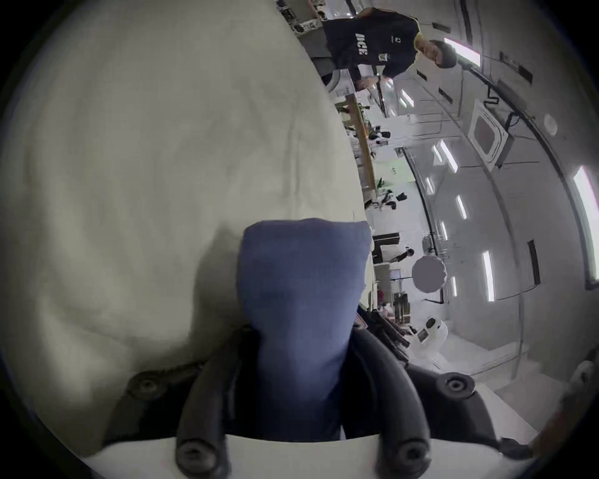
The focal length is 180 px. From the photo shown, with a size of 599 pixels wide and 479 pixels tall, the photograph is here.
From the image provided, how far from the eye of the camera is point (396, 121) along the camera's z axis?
5012mm

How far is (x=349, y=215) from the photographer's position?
485mm

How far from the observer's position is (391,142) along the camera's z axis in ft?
18.359

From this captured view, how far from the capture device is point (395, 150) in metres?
5.806

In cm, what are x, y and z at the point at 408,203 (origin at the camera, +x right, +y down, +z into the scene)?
(332.8, -113.9, 474.3)

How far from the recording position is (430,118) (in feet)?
14.291

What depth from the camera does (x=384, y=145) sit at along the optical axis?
583.2 centimetres

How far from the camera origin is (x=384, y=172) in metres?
4.708

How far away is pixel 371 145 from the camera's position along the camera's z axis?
12.698 ft

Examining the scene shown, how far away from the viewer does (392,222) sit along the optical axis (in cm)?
477.4
